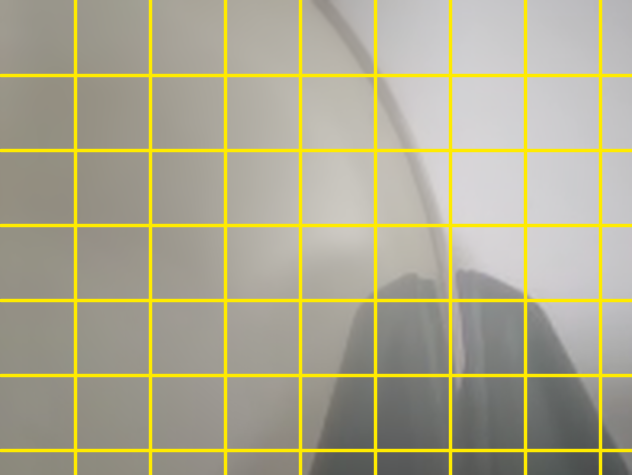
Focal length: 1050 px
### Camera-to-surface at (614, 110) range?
Around 14.6 cm

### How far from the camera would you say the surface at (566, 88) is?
Around 14.9 cm

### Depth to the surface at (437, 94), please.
Around 15.5 cm

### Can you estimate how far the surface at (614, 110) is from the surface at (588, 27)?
Around 1.3 cm

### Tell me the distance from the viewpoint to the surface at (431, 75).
Around 15.6 cm

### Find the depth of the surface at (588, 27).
Around 15.1 cm

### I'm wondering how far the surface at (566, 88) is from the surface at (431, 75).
Around 2.0 cm

